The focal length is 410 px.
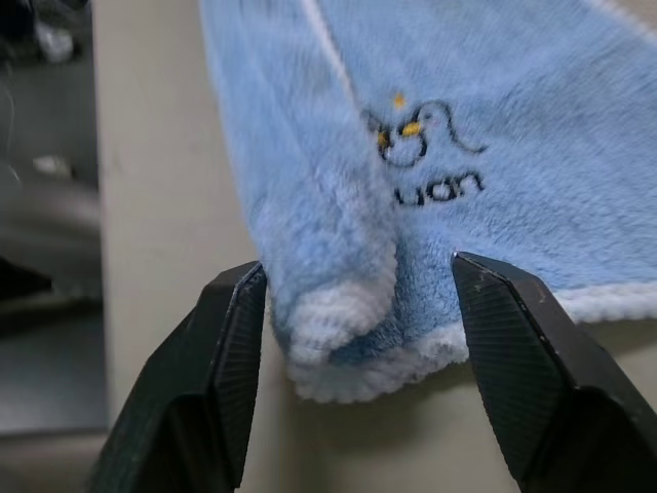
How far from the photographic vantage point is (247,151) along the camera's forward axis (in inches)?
4.34

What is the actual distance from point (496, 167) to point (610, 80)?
0.05 m

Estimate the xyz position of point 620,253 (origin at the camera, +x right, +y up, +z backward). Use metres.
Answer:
(0.077, -0.002, -0.104)

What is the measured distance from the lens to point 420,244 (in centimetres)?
11.1

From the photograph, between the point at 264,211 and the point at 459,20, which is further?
the point at 459,20

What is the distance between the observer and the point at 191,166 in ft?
0.49

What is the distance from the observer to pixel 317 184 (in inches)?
3.64

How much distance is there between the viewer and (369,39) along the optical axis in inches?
5.73

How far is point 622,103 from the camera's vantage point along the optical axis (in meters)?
0.12

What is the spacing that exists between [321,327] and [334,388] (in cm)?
2.5

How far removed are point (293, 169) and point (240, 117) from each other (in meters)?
0.03

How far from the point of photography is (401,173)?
0.12 metres

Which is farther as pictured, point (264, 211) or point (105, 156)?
point (105, 156)

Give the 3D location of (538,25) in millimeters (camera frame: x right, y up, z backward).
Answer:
(77, 79, -144)

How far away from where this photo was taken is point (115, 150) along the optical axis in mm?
159

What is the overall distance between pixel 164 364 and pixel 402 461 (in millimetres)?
63

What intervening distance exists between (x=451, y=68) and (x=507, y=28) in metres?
0.03

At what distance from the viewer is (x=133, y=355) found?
11.5 cm

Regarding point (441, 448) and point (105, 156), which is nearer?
point (441, 448)

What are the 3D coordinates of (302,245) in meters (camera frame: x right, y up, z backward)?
(-0.004, 0.000, -0.085)

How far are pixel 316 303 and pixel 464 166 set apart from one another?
0.223 feet
